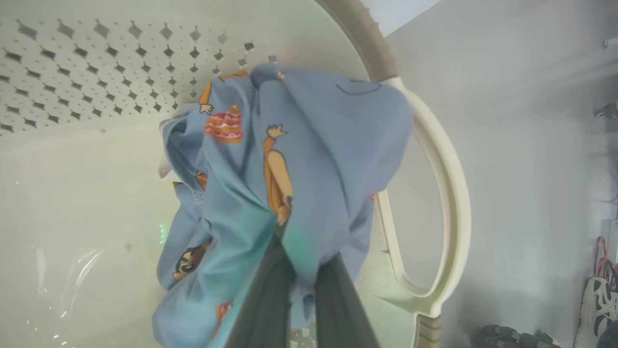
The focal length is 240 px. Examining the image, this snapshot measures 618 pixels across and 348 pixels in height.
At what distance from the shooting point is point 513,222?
41.6 centimetres

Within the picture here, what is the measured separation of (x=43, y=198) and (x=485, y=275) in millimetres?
576

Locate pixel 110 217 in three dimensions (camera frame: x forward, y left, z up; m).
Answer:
(0.179, 0.149, -0.037)

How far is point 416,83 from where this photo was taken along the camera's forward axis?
1.151 feet

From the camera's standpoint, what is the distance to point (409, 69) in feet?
1.131

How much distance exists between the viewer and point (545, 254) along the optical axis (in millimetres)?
408

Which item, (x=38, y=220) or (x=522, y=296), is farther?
(x=522, y=296)

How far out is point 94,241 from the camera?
0.174 metres

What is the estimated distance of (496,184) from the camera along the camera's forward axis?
0.431 metres

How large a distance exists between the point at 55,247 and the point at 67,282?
0.027m

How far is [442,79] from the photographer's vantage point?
38.8 centimetres

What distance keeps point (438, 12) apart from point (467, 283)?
45.9 centimetres

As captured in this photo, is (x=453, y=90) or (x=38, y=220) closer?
(x=38, y=220)

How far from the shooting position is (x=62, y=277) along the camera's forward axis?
6.44 inches

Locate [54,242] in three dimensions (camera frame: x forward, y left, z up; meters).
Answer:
(0.161, 0.177, -0.052)

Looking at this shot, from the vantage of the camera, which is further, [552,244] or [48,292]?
[552,244]

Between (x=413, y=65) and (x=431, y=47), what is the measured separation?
0.067 m
